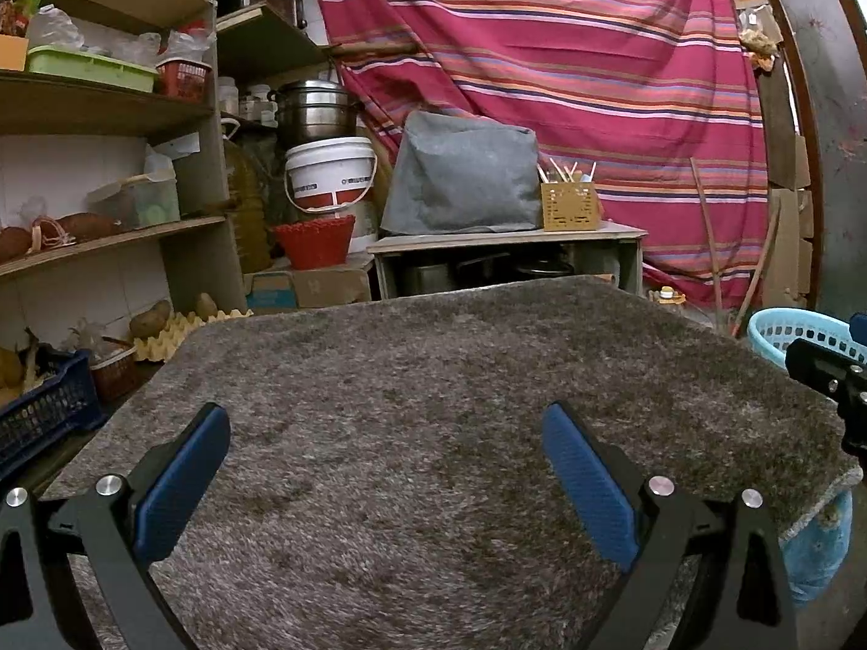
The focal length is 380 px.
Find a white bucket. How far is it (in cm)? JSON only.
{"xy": [333, 172], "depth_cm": 113.5}
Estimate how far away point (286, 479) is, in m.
0.250
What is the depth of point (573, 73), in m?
1.089
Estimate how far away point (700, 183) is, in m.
1.090
